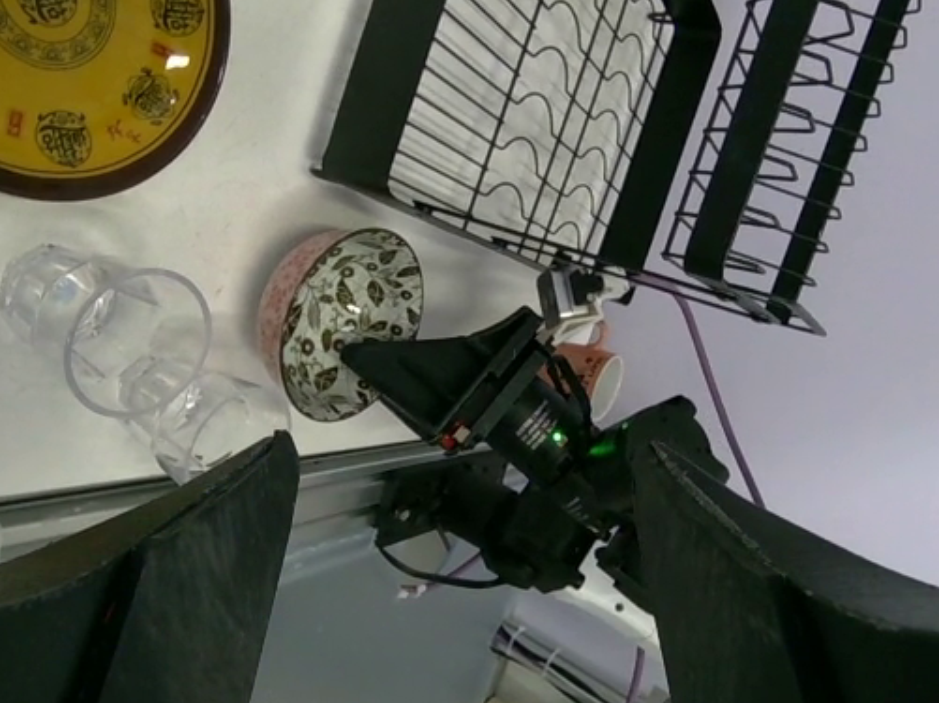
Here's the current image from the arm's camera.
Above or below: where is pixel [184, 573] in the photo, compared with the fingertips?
below
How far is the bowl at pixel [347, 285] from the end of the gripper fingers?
~13.0in
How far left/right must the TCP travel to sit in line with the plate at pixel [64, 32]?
left: 6.7in
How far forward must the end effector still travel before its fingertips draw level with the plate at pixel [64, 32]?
~8.1in
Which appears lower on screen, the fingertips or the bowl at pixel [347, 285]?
the fingertips
